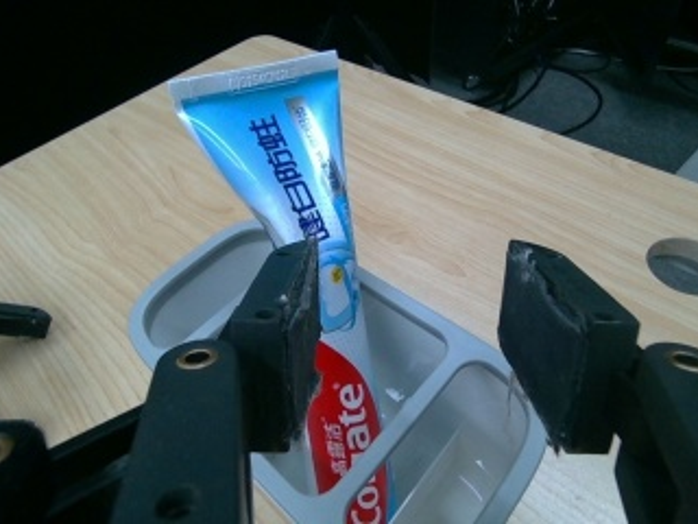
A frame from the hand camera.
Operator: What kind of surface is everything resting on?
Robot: A light wood-grain tabletop
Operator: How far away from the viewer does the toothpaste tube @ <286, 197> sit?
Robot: 5.7 inches
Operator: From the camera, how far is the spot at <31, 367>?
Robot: 12.5 inches
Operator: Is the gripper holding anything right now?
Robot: No, its jaws are open and not gripping anything.
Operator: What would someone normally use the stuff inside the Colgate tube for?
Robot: It is normally used for brushing and cleaning teeth.
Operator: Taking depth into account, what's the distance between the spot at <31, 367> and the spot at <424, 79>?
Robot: 62.5 inches
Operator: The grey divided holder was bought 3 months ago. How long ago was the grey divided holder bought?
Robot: 3 months ago
